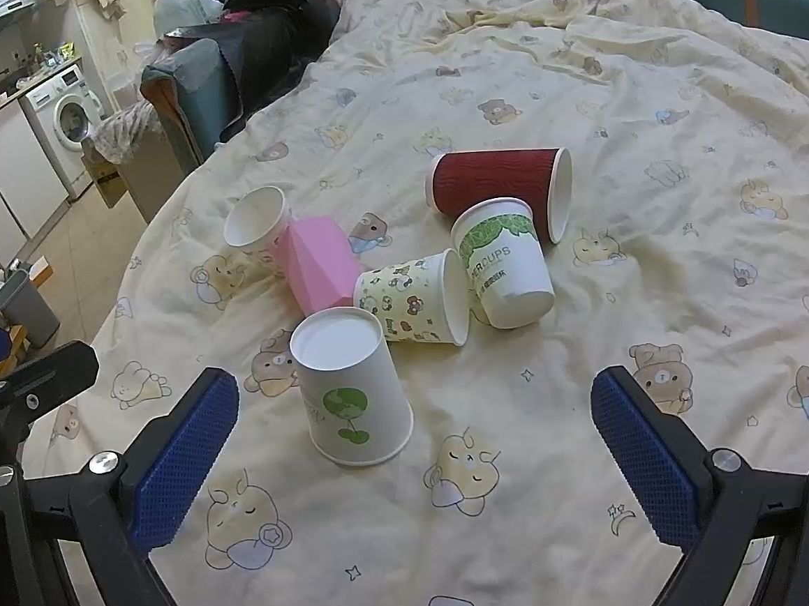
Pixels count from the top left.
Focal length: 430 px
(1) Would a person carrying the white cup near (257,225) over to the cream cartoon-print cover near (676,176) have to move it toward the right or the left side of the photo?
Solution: right
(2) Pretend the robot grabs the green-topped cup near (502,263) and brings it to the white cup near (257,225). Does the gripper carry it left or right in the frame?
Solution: left
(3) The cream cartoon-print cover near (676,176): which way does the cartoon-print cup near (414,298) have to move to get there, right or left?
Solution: right
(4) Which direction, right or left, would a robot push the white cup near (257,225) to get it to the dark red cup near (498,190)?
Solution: right
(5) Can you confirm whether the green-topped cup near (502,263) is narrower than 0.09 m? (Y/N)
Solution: Y
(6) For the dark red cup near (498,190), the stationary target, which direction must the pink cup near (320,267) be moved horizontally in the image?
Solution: right
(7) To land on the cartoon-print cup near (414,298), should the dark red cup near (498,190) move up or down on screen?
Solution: down
